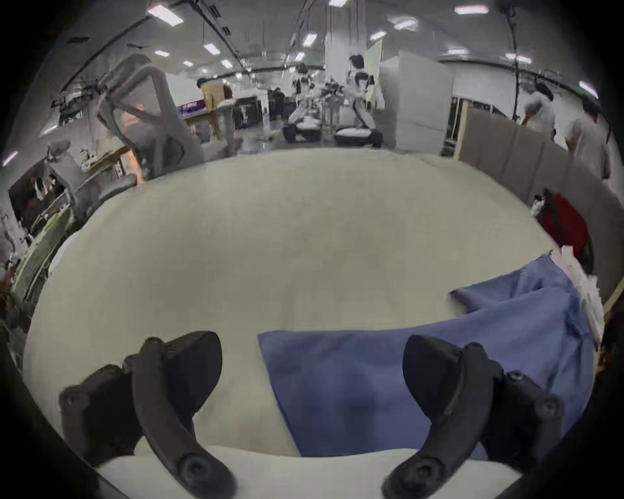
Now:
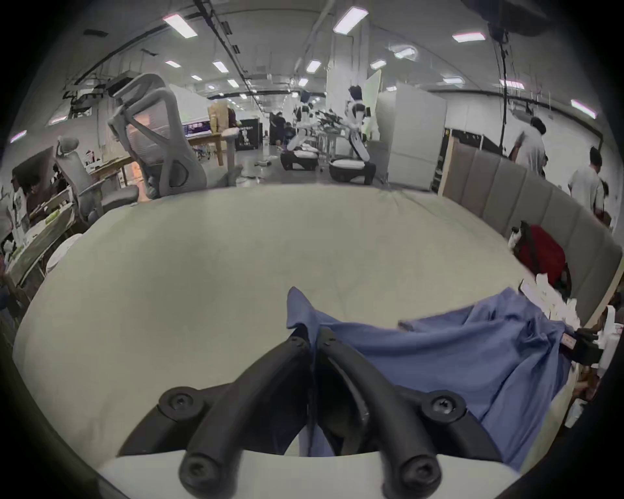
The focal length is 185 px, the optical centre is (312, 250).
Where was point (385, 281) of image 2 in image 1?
[419, 246]
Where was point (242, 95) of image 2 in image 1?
[237, 75]
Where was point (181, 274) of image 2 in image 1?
[174, 252]
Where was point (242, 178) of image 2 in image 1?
[244, 153]
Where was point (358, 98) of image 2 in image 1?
[361, 67]
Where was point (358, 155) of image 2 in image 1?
[364, 123]
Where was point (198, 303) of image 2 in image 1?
[191, 286]
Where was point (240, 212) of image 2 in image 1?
[241, 180]
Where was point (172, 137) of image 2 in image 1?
[163, 113]
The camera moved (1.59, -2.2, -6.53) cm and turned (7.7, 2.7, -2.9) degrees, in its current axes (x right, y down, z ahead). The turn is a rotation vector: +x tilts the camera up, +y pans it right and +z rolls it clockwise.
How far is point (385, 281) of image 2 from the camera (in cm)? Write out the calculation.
Match in image 1: (419, 246)
Lens distortion: too large to triangulate
Estimated depth ≈ 32.9 cm
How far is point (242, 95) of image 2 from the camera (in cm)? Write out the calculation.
Match in image 1: (237, 75)
Lens distortion: too large to triangulate
Estimated depth ≈ 463.5 cm
